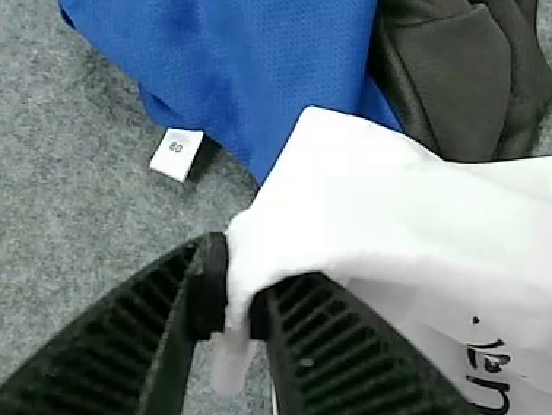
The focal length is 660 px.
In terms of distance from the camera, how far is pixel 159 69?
7.45 inches

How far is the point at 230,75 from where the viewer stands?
184 millimetres

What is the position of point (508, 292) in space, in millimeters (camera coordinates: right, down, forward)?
(46, 17, 135)

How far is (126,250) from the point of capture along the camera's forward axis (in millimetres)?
226

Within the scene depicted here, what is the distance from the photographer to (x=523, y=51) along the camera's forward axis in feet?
0.679

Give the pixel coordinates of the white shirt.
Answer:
[465, 240]

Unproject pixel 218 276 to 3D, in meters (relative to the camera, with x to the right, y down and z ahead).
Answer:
(-0.011, 0.013, 0.124)

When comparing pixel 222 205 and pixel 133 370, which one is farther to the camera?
pixel 222 205

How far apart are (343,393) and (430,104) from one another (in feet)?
0.383

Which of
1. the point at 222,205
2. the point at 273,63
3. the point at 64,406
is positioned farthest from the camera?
the point at 222,205

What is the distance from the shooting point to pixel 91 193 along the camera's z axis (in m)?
0.231

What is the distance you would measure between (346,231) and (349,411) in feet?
0.158

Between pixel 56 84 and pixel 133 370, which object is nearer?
pixel 133 370

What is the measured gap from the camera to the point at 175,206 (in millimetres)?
227

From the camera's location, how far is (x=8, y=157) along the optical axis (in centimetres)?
23.6

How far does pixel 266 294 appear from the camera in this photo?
4.77 inches

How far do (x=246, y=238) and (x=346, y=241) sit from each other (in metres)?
0.020

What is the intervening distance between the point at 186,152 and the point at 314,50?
0.180 feet
